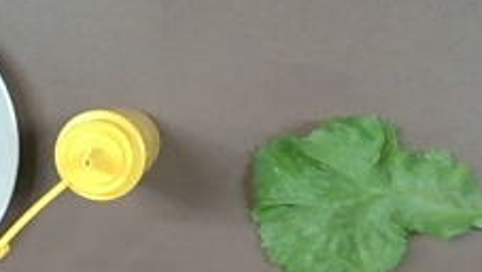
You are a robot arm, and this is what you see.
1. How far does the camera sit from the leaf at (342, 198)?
56.6 cm
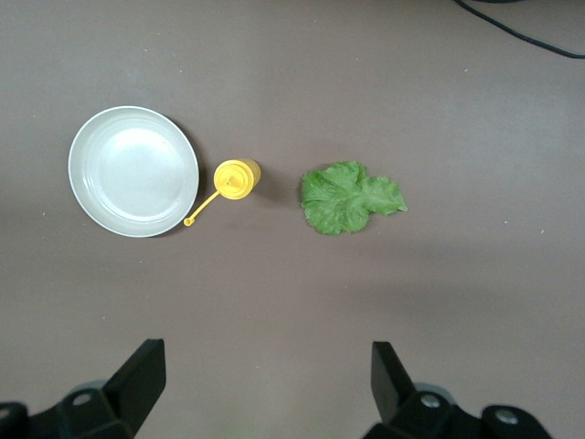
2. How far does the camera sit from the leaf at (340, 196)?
55.6 cm
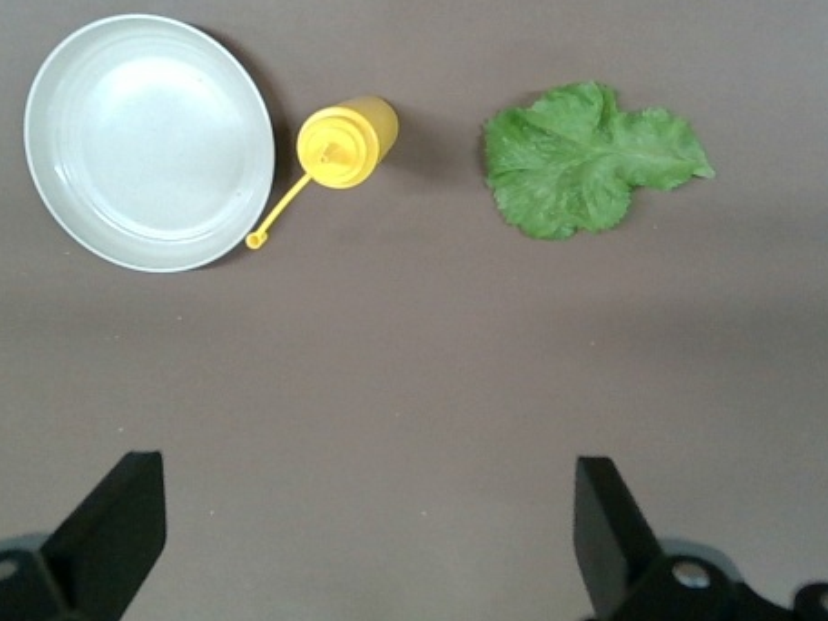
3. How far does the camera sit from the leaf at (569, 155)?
52.5 cm
